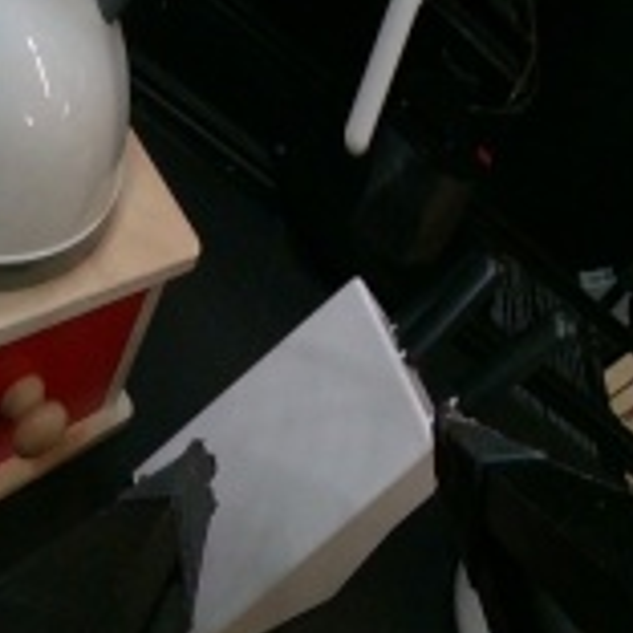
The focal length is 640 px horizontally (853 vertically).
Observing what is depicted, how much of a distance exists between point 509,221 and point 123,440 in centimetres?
51.7

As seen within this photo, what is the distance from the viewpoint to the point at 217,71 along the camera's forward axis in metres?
0.572

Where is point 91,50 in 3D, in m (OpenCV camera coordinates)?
(-0.075, -0.066, 0.213)

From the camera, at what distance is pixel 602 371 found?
71.2 cm

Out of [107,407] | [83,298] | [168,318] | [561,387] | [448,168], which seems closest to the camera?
[83,298]

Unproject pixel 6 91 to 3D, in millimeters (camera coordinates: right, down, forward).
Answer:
(-93, -51, 192)

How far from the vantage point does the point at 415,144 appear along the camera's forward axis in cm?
48.5

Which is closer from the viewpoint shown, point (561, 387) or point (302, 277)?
point (302, 277)

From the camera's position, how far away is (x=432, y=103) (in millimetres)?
498

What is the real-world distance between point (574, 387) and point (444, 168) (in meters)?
0.248

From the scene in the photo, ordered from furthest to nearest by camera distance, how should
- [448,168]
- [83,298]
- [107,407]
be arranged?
1. [448,168]
2. [107,407]
3. [83,298]

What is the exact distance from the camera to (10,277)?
0.215 meters

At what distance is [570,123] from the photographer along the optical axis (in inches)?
26.39

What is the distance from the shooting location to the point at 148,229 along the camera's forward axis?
0.884 ft

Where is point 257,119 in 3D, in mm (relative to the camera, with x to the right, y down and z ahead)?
(-52, -130, 567)

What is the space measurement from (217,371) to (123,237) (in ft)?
0.495

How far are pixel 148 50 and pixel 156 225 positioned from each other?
0.299 meters

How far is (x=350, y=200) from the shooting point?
0.495 m

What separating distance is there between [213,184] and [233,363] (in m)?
0.130

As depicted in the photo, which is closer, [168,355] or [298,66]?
[168,355]

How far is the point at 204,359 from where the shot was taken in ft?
1.311

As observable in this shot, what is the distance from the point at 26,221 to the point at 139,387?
0.163 meters

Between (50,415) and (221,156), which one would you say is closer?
(50,415)
